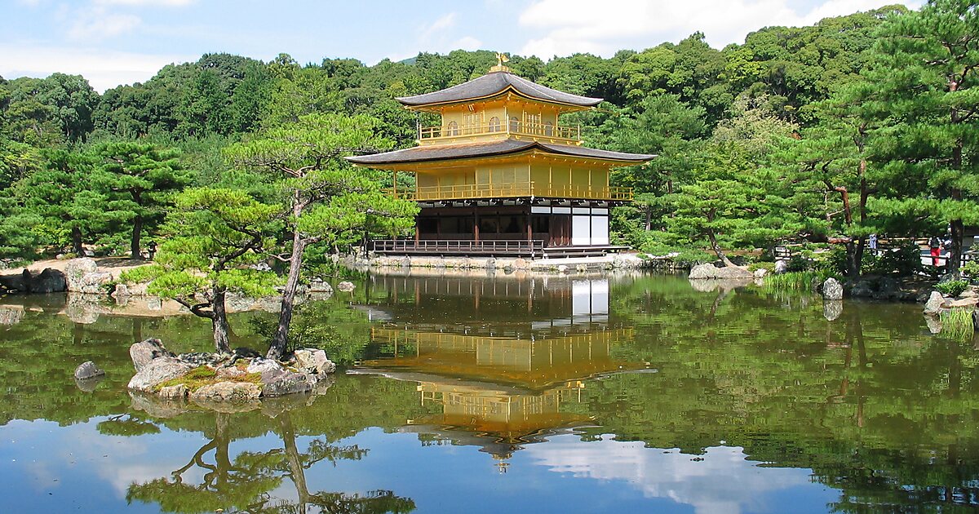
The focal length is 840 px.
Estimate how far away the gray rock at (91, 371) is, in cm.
1050.0
